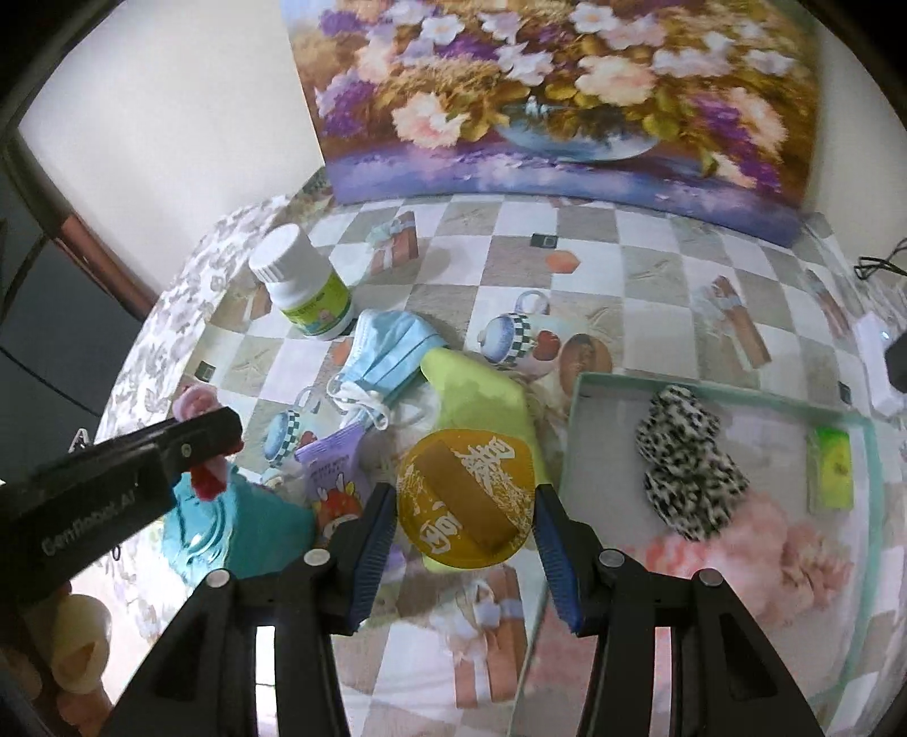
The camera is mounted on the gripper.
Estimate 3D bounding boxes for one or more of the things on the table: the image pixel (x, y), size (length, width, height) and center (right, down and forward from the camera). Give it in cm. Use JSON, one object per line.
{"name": "blue face mask", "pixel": [388, 348], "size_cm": [9.7, 7.2, 2.7], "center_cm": [-5.9, -0.3, 26.5]}

